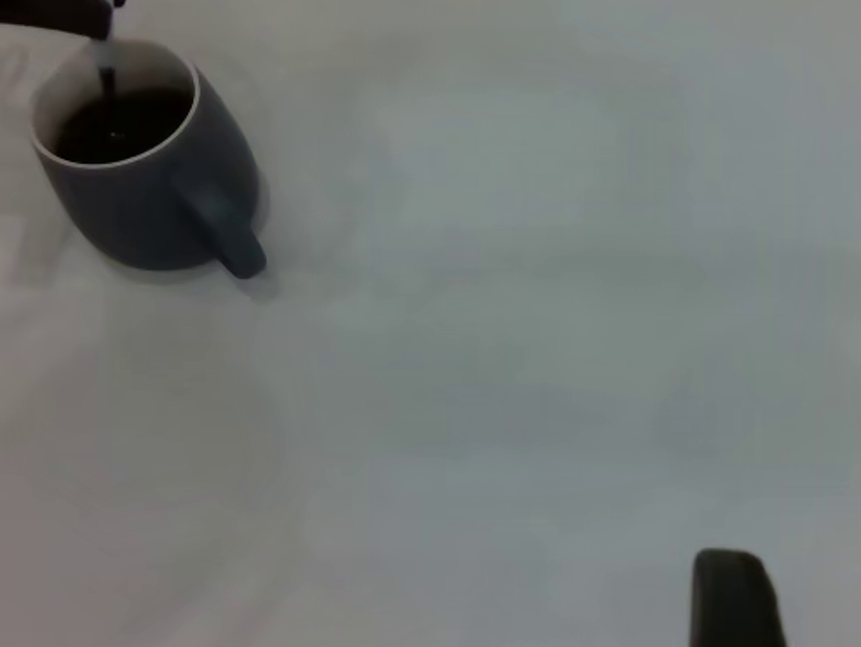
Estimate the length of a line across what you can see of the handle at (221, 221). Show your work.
True span ~ 5.8 cm
Opposite edges: (192, 175), (255, 273)
Span in the image = sqrt((255 - 192)**2 + (273 - 175)**2) = 117 px
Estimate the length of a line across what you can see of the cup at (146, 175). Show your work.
True span ~ 9.3 cm
Opposite edges: (73, 222), (234, 120)
Span in the image = sqrt((234 - 73)**2 + (222 - 120)**2) = 191 px
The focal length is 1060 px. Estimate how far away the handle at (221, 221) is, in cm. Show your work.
Distance = focal length * true span / span in the image = 1060 * 5.8 / 117 = 52.5 cm
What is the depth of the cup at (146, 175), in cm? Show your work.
Distance = focal length * true span / span in the image = 1060 * 9.3 / 191 = 51.6 cm
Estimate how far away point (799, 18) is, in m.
0.631
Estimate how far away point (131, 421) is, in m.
0.509
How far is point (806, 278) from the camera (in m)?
0.544
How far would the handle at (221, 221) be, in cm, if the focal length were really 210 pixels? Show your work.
Distance = focal length * true span / span in the image = 210 * 5.8 / 117 = 10.4 cm
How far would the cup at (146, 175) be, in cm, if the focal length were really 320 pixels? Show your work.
Distance = focal length * true span / span in the image = 320 * 9.3 / 191 = 15.6 cm
